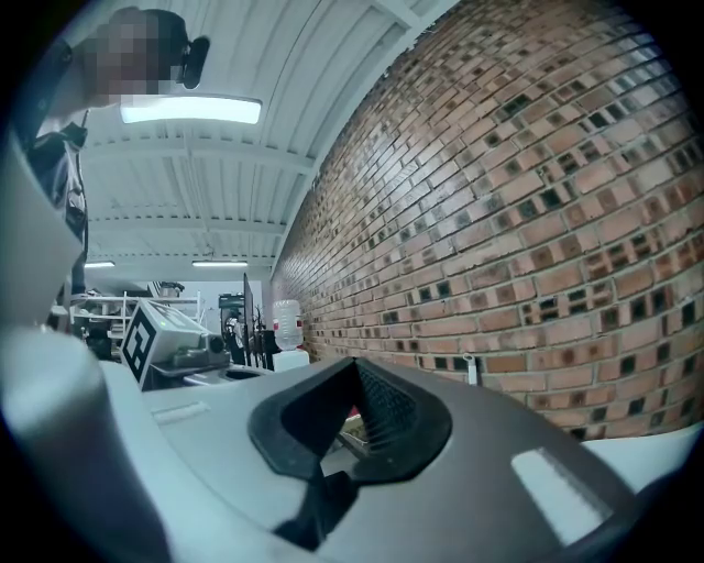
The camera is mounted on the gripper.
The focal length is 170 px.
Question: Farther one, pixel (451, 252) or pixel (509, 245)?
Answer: Of the pair pixel (451, 252) and pixel (509, 245), the one farther out is pixel (451, 252).

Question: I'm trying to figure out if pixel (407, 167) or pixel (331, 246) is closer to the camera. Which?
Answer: Of pixel (407, 167) and pixel (331, 246), nearest the camera position is pixel (407, 167).

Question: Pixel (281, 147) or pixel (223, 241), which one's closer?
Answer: Comparing pixel (223, 241) and pixel (281, 147), the smaller distance from the camera belongs to pixel (281, 147).

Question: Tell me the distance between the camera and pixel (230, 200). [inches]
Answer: The distance from the camera to pixel (230, 200) comes out to 77.1 inches.

